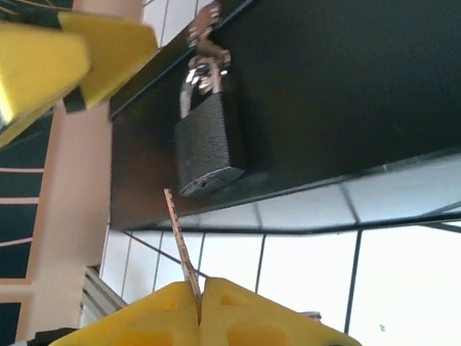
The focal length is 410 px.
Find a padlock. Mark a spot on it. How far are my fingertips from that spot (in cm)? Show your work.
Where the fingertips would meet: pixel (198, 305), depth ~ 9.3 cm
Padlock: pixel (206, 133), depth ~ 14.2 cm
Forward = object depth - fingertip depth = 14.2 - 9.3 = 4.9 cm
Right of the fingertips ~ 0.4 cm
Down from the fingertips ~ -4.2 cm
Distance = sqrt(forward**2 + right**2 + down**2) = sqrt(4.9**2 + 0.4**2 + (-4.2)**2) = 6.5 cm
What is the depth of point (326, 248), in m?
0.316
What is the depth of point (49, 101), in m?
0.154
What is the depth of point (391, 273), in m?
0.268
